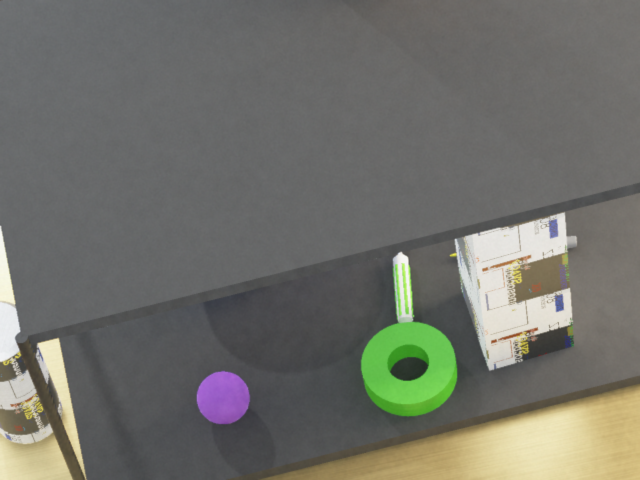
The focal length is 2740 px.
[INFO] straight-line distance the screwdriver at (402, 289) to the ball at (223, 397): 0.17m
[INFO] measured depth of pixel (380, 346): 2.08m
[INFO] Distance (pixel (555, 1), pixel (439, 160)): 0.15m
